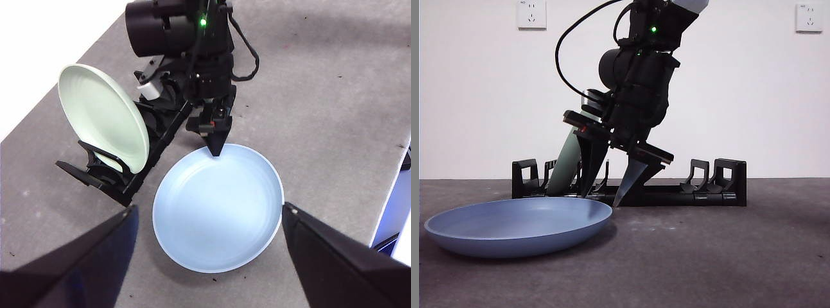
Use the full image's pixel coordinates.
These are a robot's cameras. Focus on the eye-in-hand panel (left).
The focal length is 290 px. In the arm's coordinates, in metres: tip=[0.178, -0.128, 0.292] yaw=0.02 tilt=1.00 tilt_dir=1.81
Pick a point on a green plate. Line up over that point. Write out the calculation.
Green plate: pixel (103, 116)
Where the gripper would land: (286, 303)
Gap right in the image ≈ -0.248 m
Gap up in the image ≈ 0.283 m
Image right, in the arm's axes = (cos(yaw), sin(yaw)) = (cos(0.02), sin(0.02)) = (1.000, 0.020)
Image up, in the arm's axes = (-sin(yaw), cos(yaw)) = (-0.020, 1.000)
Move = gap right × image right + gap up × image up = -0.248 × (1.000, 0.020) + 0.283 × (-0.020, 1.000) = (-0.254, 0.278) m
Target = tip + move = (0.178, -0.128) + (-0.254, 0.278) = (-0.076, 0.150) m
Length of the move = √((-0.254)² + 0.278²) = 0.377 m
Lined up before the move (within 0.02 m)? 0.377 ≥ 0.02, so no
